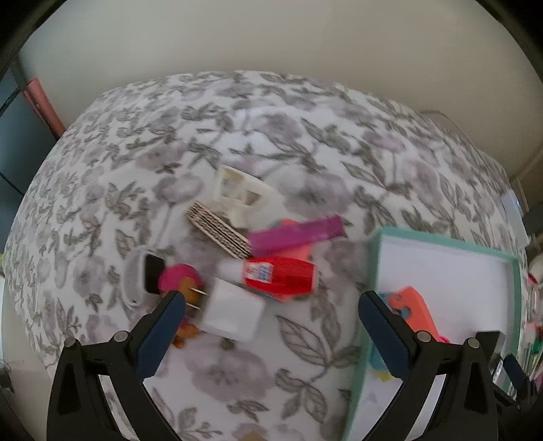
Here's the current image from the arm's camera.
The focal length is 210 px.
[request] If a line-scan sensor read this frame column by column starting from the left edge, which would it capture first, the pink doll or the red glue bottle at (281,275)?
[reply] The pink doll
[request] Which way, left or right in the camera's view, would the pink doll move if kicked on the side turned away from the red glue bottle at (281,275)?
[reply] Right
